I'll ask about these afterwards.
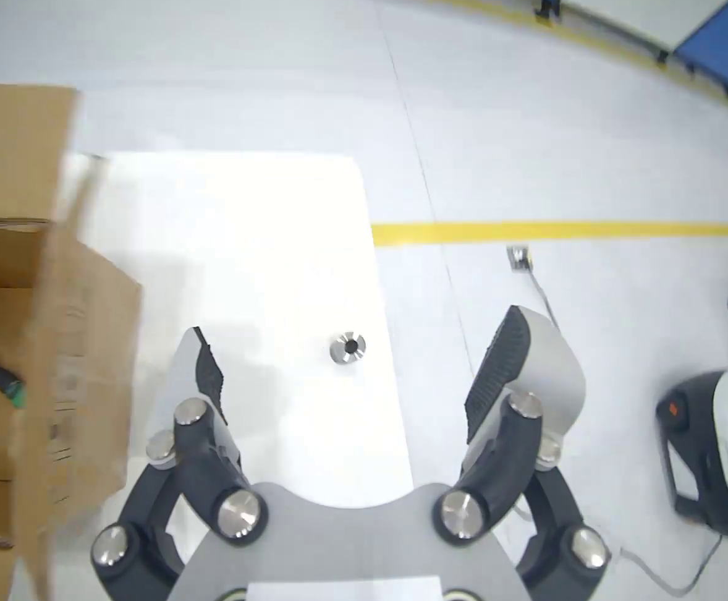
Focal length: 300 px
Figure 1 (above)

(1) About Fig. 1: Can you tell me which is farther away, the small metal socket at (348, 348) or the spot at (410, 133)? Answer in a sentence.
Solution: Given the small metal socket at (348, 348) and the spot at (410, 133), the farther one from the lens is the spot at (410, 133).
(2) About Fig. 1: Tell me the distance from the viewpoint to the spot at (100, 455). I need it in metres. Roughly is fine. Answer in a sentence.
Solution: Seen from the camera, the spot at (100, 455) lies at a depth of 0.3 m.
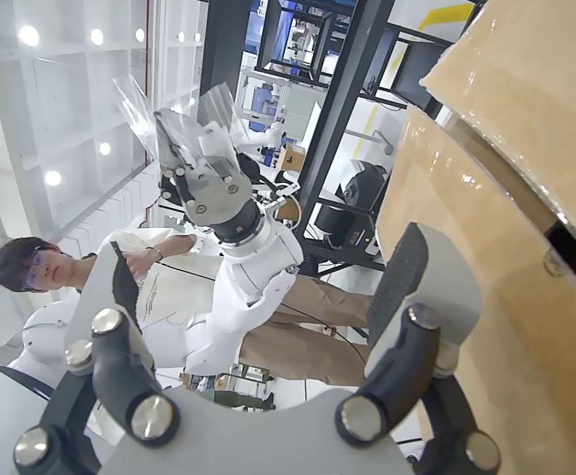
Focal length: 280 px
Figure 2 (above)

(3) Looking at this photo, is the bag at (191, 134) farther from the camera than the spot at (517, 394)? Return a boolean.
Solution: True
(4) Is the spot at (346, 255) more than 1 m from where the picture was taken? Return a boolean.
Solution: True
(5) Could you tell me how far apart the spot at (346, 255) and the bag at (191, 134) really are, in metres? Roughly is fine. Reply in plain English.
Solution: Straight-line distance, the spot at (346, 255) to the bag at (191, 134): 1.3 m.
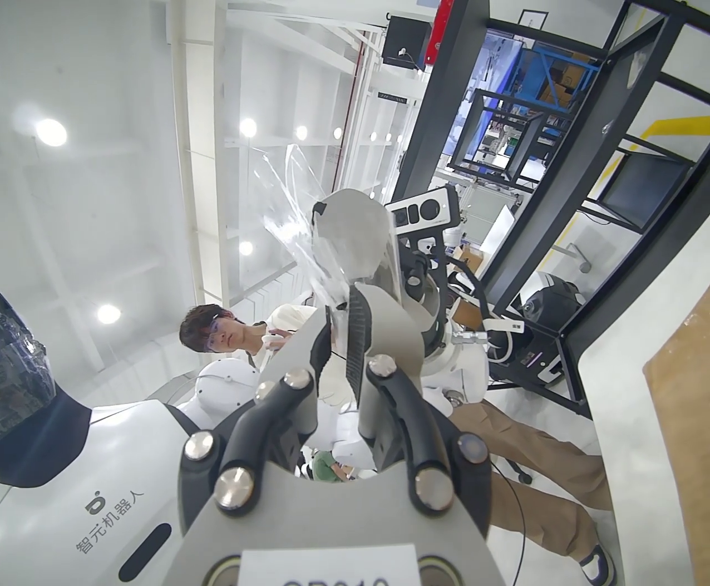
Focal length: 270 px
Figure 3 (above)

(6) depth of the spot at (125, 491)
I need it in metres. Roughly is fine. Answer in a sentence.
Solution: The distance between the lens and the spot at (125, 491) is 0.3 m.
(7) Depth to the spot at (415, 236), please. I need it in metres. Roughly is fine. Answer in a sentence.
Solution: The spot at (415, 236) sits 0.3 m from the camera.
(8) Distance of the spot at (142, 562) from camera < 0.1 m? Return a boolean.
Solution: False
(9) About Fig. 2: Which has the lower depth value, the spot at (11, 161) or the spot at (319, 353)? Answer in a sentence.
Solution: In the comparison between the spot at (11, 161) and the spot at (319, 353), the closer to the camera is the spot at (319, 353).
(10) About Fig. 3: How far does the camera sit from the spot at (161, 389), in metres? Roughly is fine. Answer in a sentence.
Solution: The camera depth at the spot at (161, 389) is 3.8 m.
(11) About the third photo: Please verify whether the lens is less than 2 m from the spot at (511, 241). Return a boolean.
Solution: True
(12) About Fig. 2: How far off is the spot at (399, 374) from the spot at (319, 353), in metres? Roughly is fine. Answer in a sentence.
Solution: The Euclidean distance from the spot at (319, 353) to the spot at (399, 374) measures 0.9 m.
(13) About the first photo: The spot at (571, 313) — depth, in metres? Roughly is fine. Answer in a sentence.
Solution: The distance between the lens and the spot at (571, 313) is 1.3 m.
